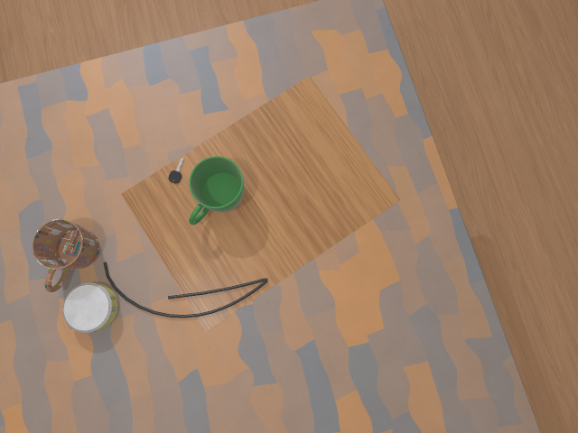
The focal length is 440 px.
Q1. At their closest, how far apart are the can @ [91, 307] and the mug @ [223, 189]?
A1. 184 mm.

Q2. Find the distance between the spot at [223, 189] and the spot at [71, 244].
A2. 293 mm.

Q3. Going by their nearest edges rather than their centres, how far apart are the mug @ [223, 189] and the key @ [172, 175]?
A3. 43 mm.

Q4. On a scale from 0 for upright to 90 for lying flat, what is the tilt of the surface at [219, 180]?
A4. 90 degrees.

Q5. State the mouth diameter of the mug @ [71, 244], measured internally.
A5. 81 mm.

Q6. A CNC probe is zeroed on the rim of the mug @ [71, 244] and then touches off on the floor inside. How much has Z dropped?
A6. 73 mm.

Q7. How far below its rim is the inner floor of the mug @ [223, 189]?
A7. 71 mm.

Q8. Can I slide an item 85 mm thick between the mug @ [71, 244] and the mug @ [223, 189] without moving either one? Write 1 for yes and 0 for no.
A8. 1

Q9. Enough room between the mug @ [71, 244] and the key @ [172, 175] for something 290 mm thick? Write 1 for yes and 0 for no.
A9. 0

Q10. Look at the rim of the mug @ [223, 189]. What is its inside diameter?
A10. 87 mm.

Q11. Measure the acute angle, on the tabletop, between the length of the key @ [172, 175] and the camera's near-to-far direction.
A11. 22 degrees.

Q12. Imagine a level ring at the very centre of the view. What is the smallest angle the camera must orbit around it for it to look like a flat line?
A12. 80 degrees.

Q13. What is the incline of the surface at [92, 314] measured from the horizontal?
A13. 0 degrees.

